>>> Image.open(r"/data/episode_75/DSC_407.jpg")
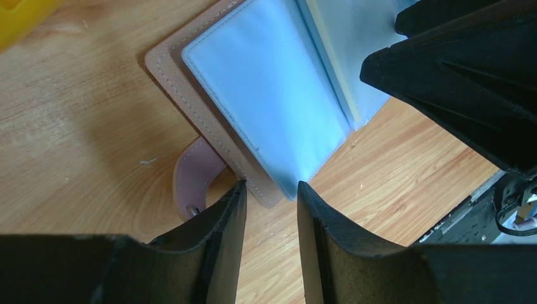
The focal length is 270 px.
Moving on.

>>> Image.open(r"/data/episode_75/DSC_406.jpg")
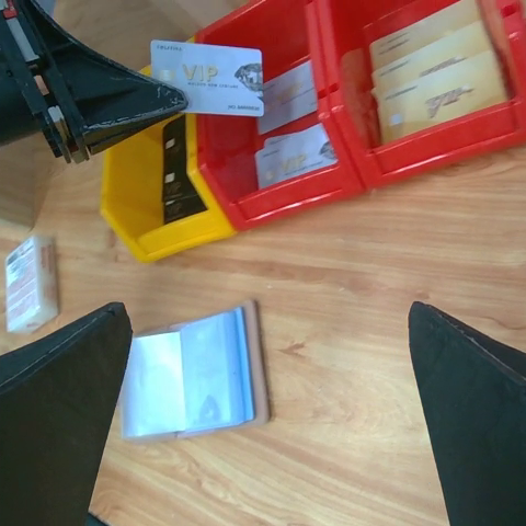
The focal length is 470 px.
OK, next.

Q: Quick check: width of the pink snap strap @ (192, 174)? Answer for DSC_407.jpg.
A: 2 centimeters.
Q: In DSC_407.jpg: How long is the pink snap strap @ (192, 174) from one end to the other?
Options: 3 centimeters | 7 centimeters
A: 3 centimeters
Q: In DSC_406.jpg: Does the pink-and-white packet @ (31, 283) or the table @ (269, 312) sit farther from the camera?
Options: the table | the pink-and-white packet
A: the pink-and-white packet
